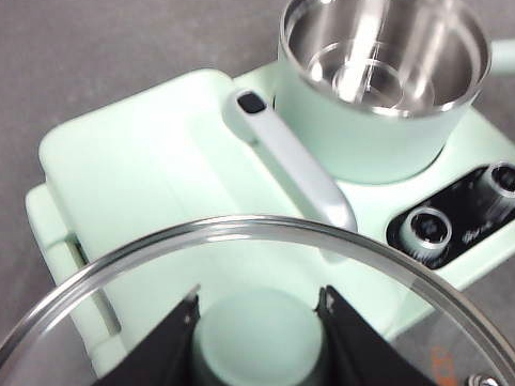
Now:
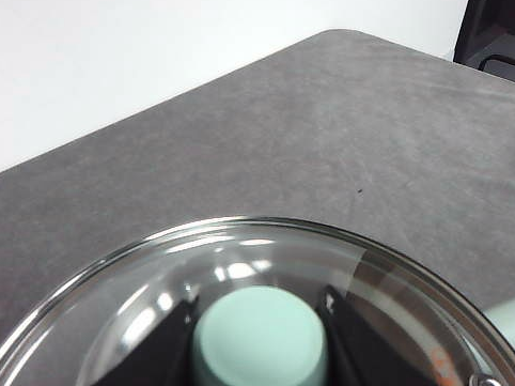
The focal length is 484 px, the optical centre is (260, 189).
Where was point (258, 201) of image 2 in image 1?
out of view
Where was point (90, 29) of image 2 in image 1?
out of view
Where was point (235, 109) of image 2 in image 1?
out of view
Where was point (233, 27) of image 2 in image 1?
out of view
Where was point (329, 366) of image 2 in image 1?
on the gripper
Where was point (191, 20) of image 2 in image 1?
out of view
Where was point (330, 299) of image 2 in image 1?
on the gripper
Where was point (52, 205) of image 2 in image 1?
out of view
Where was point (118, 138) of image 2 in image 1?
out of view
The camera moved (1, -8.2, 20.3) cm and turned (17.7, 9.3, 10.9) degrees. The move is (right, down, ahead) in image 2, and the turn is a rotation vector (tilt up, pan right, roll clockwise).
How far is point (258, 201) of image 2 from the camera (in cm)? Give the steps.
In image 1: out of view, so can't triangulate
Depth by eye ~ 48.6 cm
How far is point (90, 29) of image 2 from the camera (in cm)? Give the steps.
In image 1: out of view, so can't triangulate
Depth by eye ~ 51.9 cm
